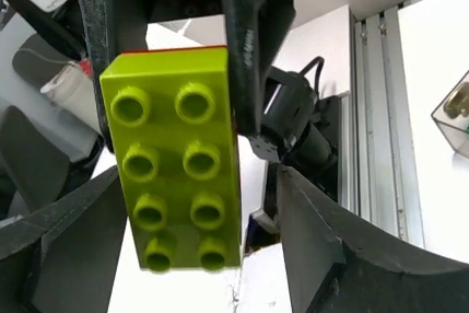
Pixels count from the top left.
> In the approach direction, what's the distance between the fingertips and the small tan shapes at (464,104)? Roughly is fine.
Roughly 20 cm.
> Give the lateral move that would center the gripper on the small tan shapes at (464,104). Roughly is fine.
24 cm right.
